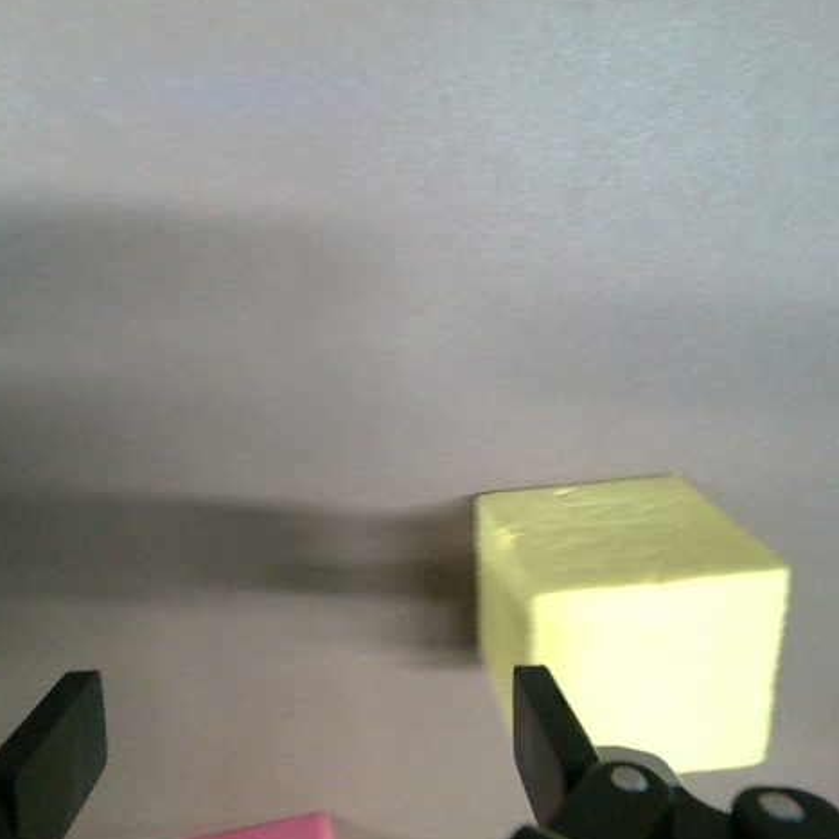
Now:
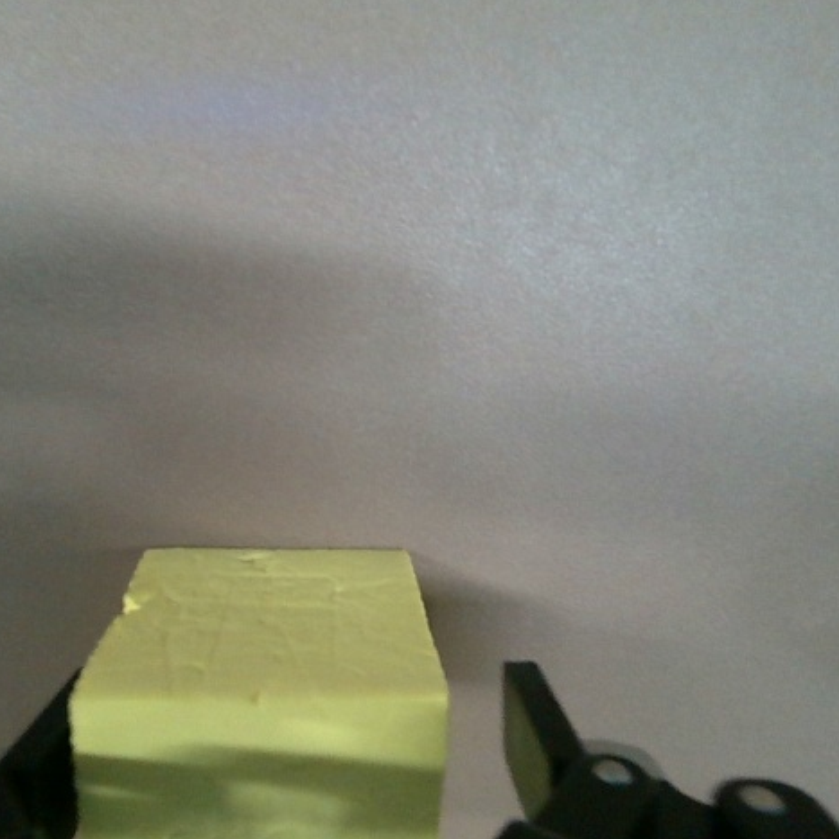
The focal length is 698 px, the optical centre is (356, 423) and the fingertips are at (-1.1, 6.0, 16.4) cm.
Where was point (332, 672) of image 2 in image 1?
[695, 562]
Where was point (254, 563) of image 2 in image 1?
[567, 496]
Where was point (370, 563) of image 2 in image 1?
[654, 487]
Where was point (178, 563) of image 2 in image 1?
[512, 502]
